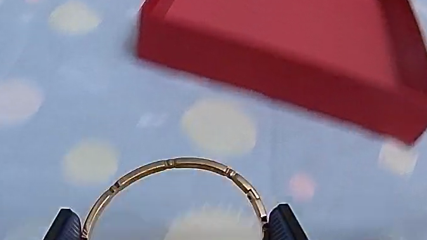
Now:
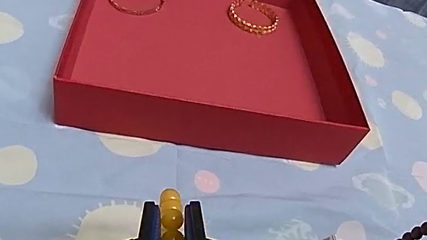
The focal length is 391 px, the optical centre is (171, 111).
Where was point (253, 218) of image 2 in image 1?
[351, 225]
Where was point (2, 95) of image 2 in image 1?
[78, 86]
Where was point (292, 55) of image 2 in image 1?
[380, 53]
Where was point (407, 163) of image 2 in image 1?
out of view
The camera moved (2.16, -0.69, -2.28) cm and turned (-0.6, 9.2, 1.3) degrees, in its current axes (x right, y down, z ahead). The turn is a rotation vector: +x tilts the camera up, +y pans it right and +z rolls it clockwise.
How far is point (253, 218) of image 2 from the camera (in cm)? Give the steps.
Match in image 1: (351, 225)
Lens distortion: too large to triangulate
Estimated depth ≈ 26.0 cm
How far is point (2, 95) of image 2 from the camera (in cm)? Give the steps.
Match in image 1: (78, 86)
Lens distortion: too large to triangulate
Estimated depth ≈ 29.1 cm
